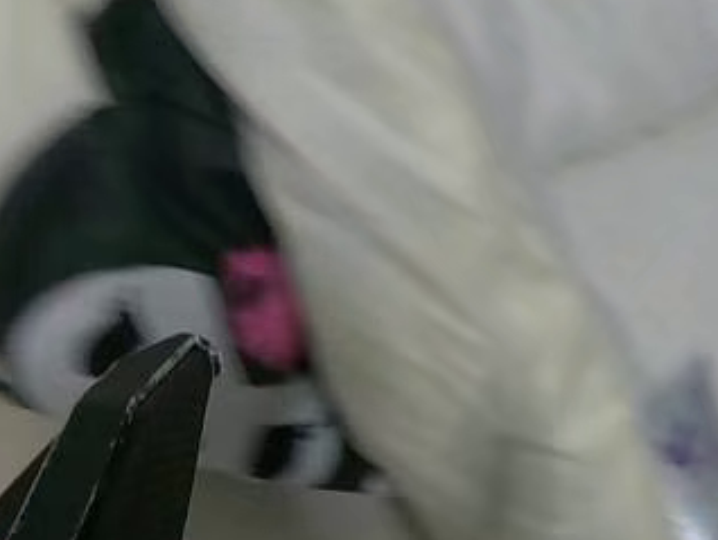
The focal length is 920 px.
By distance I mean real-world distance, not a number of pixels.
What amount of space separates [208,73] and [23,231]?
0.061m

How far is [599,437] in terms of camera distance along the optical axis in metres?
0.232

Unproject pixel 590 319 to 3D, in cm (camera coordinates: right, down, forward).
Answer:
(5.9, 1.3, 23.4)

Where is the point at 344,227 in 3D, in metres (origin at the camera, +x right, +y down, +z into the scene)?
(-0.004, -0.010, 0.217)

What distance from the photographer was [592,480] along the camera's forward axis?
0.766 ft

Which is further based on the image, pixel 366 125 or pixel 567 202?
pixel 567 202

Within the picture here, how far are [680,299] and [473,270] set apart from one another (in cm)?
13.3

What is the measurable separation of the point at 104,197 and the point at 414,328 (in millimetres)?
84

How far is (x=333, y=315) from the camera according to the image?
228 millimetres

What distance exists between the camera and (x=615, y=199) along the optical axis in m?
0.331

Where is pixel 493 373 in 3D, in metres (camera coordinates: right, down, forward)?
(0.032, 0.025, 0.223)

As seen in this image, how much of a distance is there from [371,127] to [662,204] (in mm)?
166

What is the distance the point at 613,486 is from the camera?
9.25 inches

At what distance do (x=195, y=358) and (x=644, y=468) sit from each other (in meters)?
0.163

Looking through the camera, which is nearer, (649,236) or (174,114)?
(174,114)

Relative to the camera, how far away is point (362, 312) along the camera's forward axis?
0.735ft

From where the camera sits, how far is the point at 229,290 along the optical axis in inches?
9.73

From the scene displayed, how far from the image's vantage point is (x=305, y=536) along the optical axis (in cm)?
30.9

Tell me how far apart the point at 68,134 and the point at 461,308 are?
106mm

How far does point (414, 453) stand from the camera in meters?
0.238
